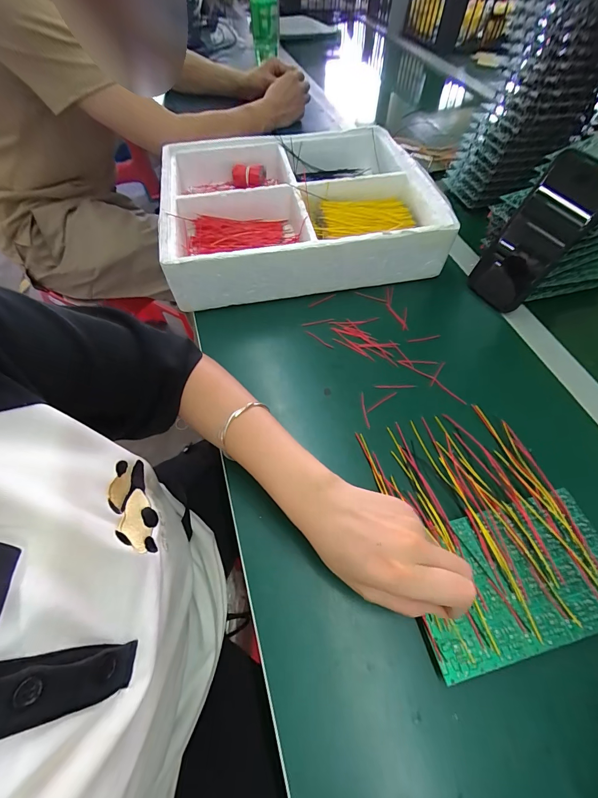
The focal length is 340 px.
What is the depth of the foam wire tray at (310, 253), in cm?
52.4
